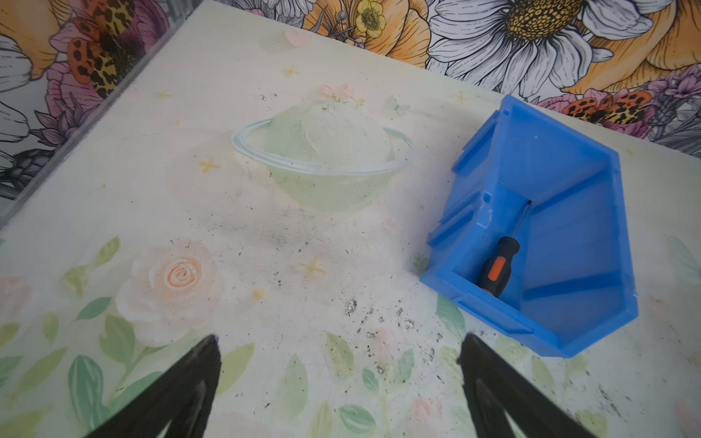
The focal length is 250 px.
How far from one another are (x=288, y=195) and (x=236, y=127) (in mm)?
128

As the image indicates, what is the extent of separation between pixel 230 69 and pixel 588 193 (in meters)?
0.535

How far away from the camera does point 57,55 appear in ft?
1.023

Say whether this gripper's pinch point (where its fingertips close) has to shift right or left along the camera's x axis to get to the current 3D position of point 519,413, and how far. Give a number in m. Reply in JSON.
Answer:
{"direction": "right", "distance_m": 0.048}

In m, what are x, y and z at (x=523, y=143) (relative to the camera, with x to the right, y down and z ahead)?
(0.250, -0.089, 0.339)

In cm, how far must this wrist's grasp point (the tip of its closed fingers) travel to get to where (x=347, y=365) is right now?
18.7

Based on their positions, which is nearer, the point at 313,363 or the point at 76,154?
the point at 313,363

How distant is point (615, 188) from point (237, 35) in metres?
0.589

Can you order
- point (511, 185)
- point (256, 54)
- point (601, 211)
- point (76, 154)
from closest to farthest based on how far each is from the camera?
point (601, 211) → point (76, 154) → point (511, 185) → point (256, 54)

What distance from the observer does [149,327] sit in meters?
0.237

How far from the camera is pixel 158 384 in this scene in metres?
0.069

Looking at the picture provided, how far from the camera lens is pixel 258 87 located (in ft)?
1.303

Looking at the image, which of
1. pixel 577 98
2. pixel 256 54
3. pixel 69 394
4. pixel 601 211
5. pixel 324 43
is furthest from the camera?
pixel 577 98

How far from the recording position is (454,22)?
448 millimetres

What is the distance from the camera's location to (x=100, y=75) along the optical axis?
370 mm

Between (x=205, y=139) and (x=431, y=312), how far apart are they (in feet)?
1.182

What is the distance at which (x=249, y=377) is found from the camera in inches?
9.22

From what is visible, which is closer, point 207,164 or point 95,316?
point 95,316

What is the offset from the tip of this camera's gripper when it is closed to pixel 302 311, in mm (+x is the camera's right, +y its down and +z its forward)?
(-43, 50, 173)

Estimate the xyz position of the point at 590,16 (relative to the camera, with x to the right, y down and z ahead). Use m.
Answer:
(0.410, -0.301, 0.406)

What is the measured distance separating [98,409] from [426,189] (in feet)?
1.357

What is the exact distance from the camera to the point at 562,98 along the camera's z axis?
1.713 feet

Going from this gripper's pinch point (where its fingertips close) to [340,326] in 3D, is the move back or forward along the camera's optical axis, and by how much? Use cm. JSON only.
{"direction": "forward", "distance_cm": 17.3}

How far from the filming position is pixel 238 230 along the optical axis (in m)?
0.292

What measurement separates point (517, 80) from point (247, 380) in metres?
0.664

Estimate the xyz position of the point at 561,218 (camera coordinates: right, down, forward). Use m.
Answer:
(0.288, 0.007, 0.323)

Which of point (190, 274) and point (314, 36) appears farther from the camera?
point (314, 36)
